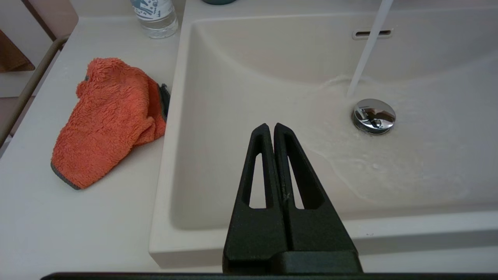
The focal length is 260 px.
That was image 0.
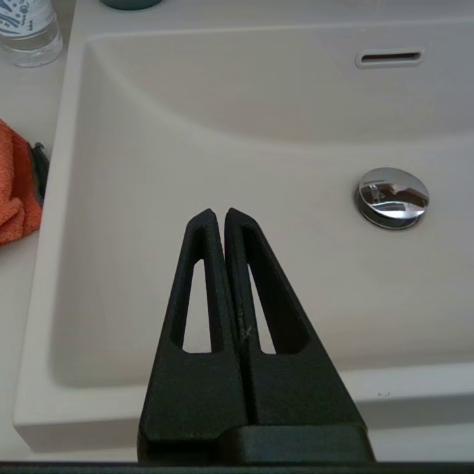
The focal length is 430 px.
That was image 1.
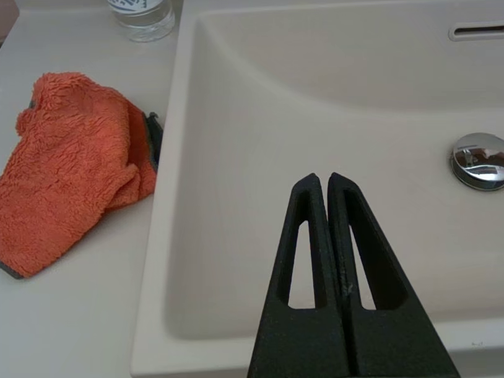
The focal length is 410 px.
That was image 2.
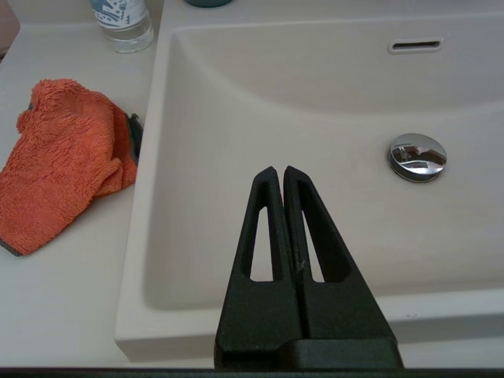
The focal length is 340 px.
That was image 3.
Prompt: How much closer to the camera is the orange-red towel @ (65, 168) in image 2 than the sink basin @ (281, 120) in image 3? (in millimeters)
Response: 161 mm.

